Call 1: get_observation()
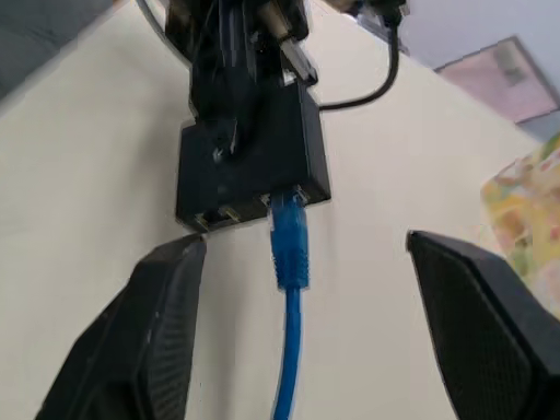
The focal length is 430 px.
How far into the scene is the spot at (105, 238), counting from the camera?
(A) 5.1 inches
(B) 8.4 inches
B

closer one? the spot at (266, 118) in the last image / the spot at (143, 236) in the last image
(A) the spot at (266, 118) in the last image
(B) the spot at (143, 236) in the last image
A

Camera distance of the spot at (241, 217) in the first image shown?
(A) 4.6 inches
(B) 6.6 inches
B

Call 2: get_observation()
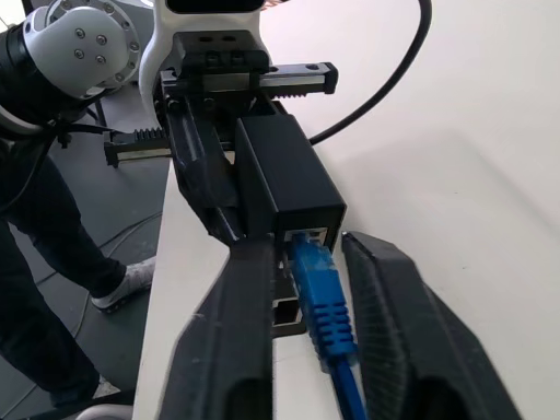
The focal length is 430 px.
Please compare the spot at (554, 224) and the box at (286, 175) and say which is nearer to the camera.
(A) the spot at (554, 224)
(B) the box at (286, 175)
B

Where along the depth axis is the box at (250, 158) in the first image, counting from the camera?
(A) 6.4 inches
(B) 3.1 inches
A

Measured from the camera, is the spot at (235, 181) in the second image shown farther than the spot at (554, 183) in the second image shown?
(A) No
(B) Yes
A

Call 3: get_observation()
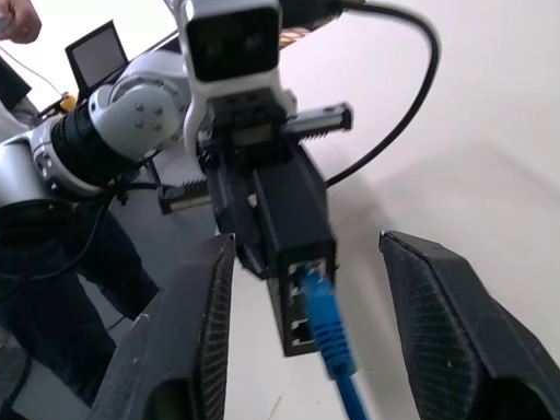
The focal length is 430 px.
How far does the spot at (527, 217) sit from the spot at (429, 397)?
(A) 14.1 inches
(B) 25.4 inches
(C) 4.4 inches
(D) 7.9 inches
D

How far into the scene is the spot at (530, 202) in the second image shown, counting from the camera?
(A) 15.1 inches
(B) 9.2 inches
B

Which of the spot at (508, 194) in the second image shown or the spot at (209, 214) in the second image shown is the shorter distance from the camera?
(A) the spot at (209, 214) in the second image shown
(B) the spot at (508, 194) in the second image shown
A

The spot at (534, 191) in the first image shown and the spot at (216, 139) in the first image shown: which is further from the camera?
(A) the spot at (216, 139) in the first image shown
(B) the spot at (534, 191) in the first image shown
B

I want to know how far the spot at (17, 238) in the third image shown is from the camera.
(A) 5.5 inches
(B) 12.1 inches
B

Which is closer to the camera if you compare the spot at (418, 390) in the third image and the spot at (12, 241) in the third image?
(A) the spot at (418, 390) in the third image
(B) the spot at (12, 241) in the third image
A

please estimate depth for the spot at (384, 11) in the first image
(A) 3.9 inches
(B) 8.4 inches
B

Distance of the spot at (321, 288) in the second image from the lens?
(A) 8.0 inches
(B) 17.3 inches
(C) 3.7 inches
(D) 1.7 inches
C

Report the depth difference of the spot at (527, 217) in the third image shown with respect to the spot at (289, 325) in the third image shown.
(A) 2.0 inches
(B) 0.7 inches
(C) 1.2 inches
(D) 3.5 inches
D

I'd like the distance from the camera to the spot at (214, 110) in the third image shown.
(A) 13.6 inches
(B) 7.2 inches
B

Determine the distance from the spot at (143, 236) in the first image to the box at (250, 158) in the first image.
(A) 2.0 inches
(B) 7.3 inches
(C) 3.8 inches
C

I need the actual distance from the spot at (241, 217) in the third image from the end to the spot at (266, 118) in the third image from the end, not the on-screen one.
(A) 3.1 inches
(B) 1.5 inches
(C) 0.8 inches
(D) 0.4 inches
B

